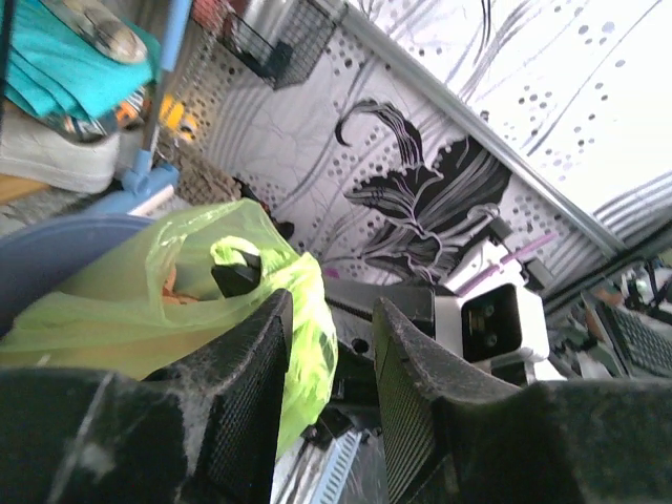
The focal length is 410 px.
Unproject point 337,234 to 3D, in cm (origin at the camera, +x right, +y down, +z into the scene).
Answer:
(0.5, -5.8, 97.5)

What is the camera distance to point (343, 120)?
0.837 m

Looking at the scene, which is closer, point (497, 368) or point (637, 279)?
point (497, 368)

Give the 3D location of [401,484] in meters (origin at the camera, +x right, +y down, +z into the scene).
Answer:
(0.014, 0.048, 0.086)

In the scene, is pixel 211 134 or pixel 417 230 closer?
pixel 417 230

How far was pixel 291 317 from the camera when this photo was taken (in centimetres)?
14.5

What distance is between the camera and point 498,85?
0.702 meters

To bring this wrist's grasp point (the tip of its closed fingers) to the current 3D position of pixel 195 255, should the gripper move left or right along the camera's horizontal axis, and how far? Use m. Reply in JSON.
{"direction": "left", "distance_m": 0.072}

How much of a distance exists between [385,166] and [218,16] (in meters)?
0.406

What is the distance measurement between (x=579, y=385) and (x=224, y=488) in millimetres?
64

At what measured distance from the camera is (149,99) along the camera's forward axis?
2.061 feet

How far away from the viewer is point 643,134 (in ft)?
2.154

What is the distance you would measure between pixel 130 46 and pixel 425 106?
49.8cm

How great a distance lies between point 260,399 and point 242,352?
0.039 ft

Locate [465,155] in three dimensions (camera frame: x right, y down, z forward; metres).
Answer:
(0.249, -0.198, 0.779)

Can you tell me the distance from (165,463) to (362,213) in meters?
0.886

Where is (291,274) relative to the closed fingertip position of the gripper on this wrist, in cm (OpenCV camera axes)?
(-1.8, -0.9, 3.3)

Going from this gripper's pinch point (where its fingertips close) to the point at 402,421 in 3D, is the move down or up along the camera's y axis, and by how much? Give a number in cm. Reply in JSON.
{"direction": "down", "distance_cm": 1.8}

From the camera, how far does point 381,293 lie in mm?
224

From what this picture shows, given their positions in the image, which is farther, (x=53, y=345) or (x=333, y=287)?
(x=53, y=345)

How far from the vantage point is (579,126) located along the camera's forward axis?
0.685 m

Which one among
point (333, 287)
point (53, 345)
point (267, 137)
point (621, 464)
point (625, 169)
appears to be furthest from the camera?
point (267, 137)

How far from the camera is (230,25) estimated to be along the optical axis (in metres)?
0.644

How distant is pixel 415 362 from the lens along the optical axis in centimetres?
8.6

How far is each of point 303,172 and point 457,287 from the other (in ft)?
1.917

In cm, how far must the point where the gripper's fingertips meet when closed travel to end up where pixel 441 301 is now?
11.3

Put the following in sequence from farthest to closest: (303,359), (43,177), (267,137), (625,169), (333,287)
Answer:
(267,137), (625,169), (43,177), (333,287), (303,359)
